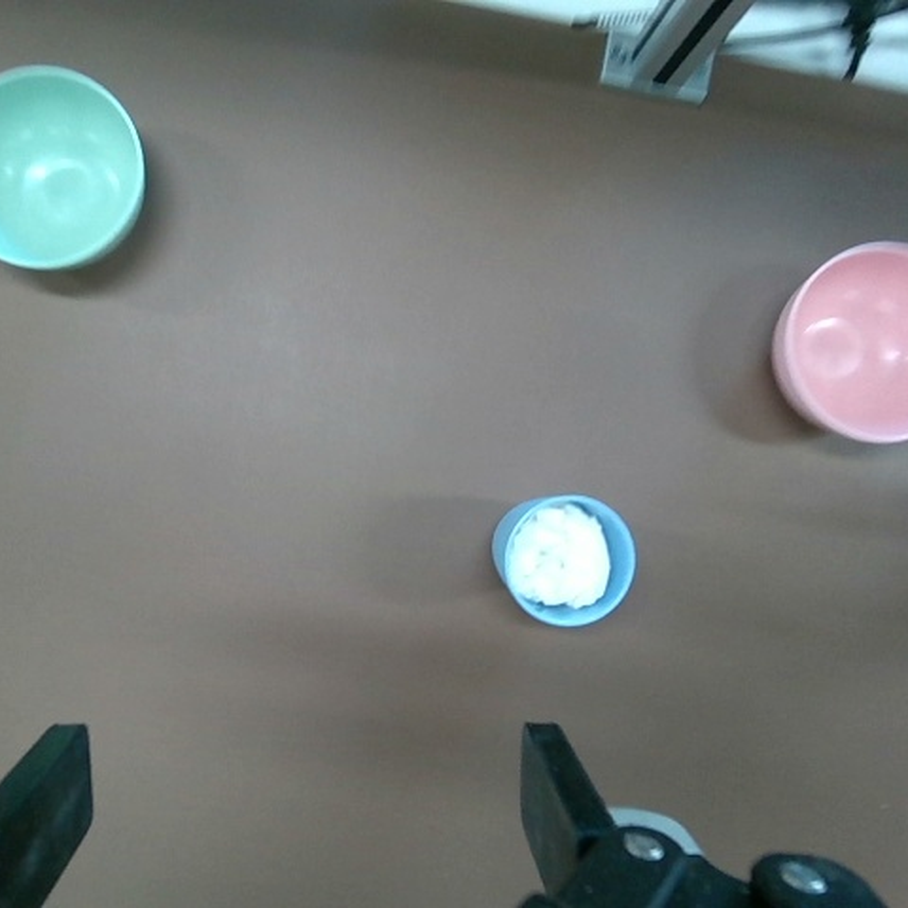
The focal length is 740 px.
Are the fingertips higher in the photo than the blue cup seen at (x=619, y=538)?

No

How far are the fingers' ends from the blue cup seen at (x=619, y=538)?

About 381 millimeters

